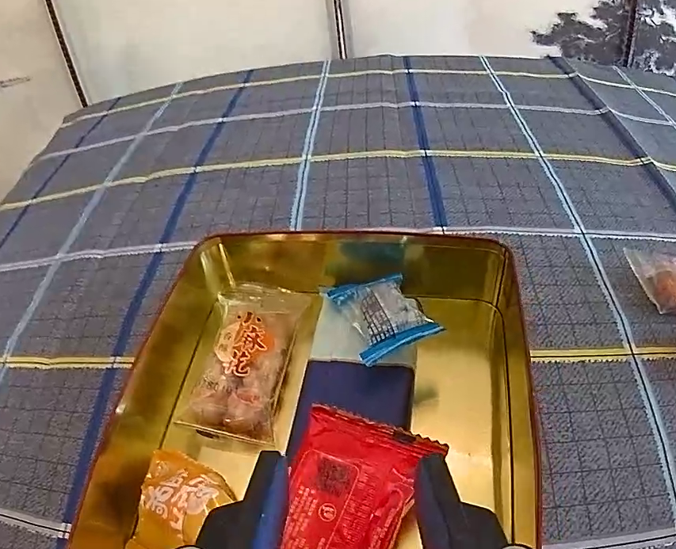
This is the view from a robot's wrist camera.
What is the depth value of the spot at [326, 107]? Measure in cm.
50.7 centimeters.
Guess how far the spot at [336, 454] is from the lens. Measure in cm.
19.0 centimeters.
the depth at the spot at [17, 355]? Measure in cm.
29.4 centimeters.
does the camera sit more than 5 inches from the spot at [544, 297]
Yes.
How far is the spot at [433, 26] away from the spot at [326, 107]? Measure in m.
0.355 meters.
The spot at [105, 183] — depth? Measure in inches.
17.9 inches.
